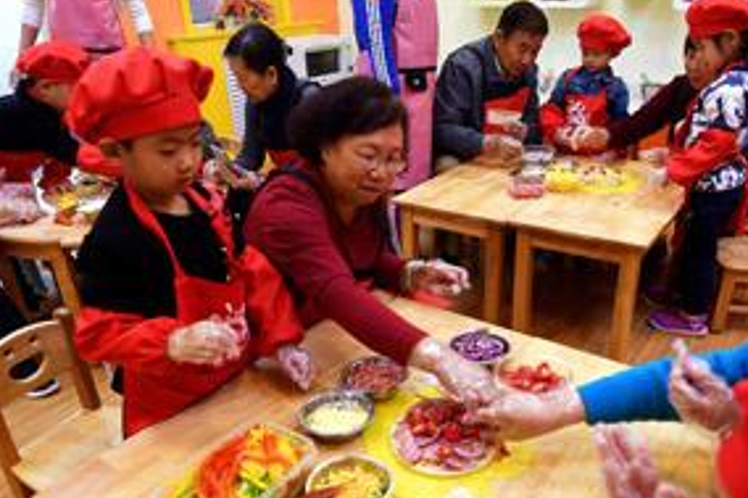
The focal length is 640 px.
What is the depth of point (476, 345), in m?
1.629
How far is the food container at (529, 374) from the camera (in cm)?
150.3
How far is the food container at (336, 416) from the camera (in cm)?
140.6
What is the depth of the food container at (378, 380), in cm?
152.5
